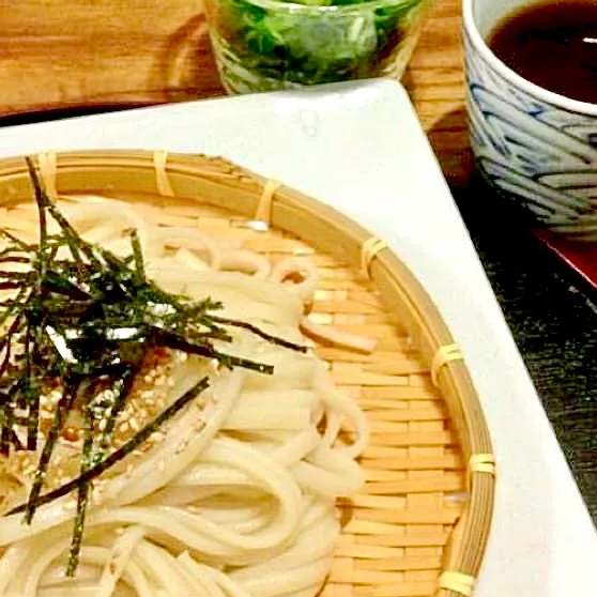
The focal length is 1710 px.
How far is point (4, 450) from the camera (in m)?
0.49
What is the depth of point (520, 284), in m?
0.58
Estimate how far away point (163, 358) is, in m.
0.51
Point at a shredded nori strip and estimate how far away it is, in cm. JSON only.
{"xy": [121, 452], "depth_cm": 48.5}
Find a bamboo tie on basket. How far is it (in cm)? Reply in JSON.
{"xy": [266, 201], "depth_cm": 56.1}
